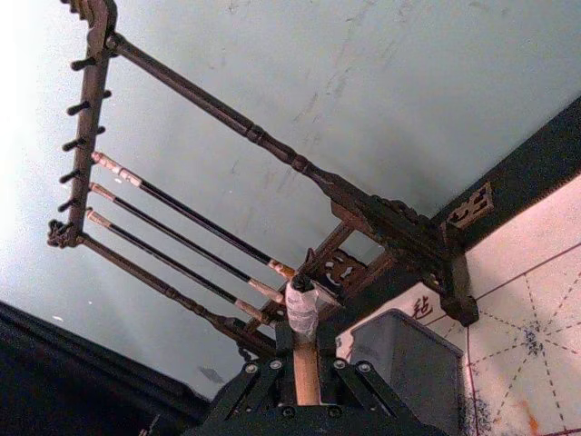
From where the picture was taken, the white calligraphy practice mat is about 202 mm away.
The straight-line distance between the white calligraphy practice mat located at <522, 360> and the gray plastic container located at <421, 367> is 55 mm.
